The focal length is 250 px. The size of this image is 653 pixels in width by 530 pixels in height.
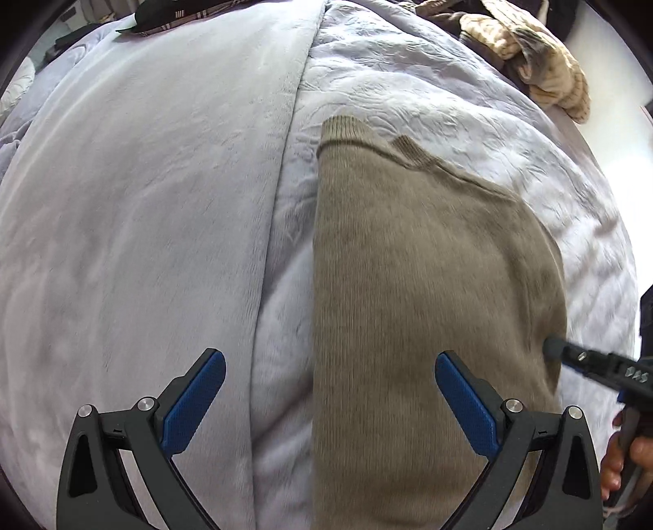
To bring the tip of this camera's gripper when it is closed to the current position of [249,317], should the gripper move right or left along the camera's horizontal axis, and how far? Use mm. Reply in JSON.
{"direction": "left", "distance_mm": 47}

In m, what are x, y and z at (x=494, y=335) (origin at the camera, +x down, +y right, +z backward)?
(0.037, 0.105, -0.131)

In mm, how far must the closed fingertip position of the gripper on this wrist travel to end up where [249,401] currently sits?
61

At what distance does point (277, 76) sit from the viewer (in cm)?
19.1

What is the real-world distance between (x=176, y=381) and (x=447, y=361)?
0.358 ft

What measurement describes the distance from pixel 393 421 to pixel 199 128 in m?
0.257

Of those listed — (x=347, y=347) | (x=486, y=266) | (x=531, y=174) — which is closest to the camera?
(x=347, y=347)

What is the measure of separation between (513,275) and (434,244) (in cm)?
7.3

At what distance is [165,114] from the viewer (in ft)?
0.538

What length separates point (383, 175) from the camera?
143mm

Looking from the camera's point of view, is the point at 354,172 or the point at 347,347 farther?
the point at 354,172

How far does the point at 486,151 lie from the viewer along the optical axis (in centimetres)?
19.5

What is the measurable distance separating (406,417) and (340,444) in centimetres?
3.8

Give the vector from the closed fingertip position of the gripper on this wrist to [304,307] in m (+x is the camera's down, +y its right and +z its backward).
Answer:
(-0.017, -0.014, -0.019)

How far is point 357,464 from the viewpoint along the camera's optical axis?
0.106 meters

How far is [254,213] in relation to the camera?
0.159m

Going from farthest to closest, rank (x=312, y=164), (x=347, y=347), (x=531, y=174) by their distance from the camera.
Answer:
(x=531, y=174) → (x=312, y=164) → (x=347, y=347)

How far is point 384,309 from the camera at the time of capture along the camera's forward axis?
0.122 metres

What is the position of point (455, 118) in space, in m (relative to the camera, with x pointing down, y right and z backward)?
(-0.162, 0.129, -0.194)

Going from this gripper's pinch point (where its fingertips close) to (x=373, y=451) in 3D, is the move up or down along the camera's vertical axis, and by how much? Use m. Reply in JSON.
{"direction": "down", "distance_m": 0.056}

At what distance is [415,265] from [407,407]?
7.6 centimetres

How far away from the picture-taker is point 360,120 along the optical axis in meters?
0.184

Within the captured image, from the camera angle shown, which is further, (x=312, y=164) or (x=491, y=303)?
(x=312, y=164)

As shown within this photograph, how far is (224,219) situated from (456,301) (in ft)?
0.506

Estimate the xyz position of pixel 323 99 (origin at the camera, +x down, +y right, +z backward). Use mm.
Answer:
(-163, -4, -189)

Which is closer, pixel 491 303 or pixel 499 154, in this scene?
pixel 491 303

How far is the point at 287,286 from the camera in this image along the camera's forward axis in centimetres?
15.2
